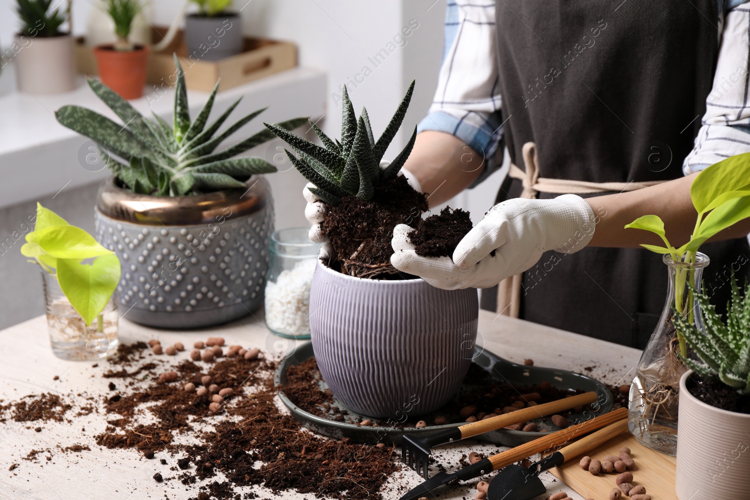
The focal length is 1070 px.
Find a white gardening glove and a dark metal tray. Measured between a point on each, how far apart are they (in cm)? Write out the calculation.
White gardening glove: at (503, 237), depth: about 98.1 cm
Dark metal tray: at (481, 360), depth: about 112.9 cm
Gap in the image plane: about 12.7 cm
Depth gap = 112.9 - 98.1 = 14.8 cm
Straight-line distance = sqrt(gap in the image plane^2 + depth gap^2) = sqrt(12.7^2 + 14.8^2) = 19.5 cm
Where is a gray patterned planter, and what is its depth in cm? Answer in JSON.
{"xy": [187, 253], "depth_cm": 117.7}
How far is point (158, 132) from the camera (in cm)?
123.2
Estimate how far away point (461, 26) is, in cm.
134.8
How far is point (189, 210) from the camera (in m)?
1.17
